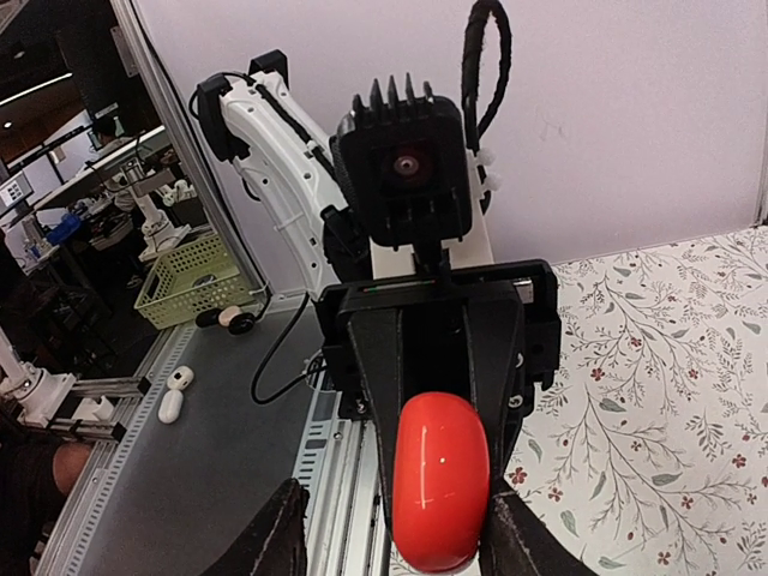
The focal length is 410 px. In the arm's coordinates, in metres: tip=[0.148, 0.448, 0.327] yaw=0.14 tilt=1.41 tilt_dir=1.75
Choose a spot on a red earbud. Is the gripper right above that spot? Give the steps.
Red earbud: pixel (441, 489)
Going straight down, the gripper lands at: (391, 495)
Error right in the image ~ 0.014 m
Error up in the image ~ -0.003 m
Image right, in the arm's axes = (cos(yaw), sin(yaw)) = (cos(0.14), sin(0.14)) = (0.990, 0.140)
Image up, in the arm's axes = (-sin(yaw), cos(yaw)) = (-0.140, 0.990)
Move = error right * image right + error up * image up = 0.014 * (0.990, 0.140) + (-0.003) * (-0.140, 0.990) = (0.014, -0.001) m
New position = tip + move = (0.148, 0.448) + (0.014, -0.001) = (0.162, 0.447) m
Distance to move = sqrt(0.014**2 + (-0.001)**2) = 0.014 m
Lined up (within 0.02 m)? 0.014 < 0.02, so yes
